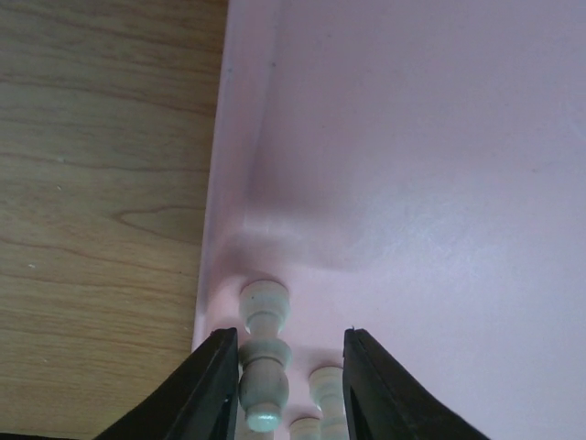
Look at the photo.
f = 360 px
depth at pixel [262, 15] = 79 mm.
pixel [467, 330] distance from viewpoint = 127 mm.
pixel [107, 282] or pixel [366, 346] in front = Pixel [366, 346].
